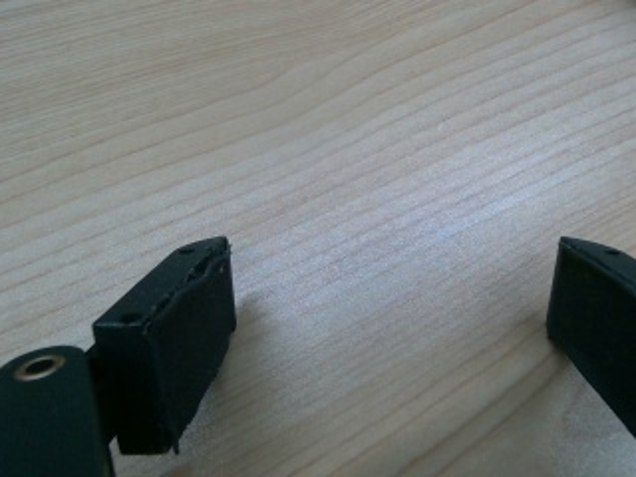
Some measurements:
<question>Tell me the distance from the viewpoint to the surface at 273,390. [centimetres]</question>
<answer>10.0 cm.</answer>
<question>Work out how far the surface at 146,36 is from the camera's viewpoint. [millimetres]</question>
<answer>161 mm.</answer>
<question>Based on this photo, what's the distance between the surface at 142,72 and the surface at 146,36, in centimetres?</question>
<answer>1.9 cm.</answer>
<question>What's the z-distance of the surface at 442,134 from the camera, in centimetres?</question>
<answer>13.2 cm.</answer>
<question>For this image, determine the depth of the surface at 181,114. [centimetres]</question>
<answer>14.2 cm.</answer>
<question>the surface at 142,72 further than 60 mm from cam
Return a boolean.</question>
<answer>True</answer>
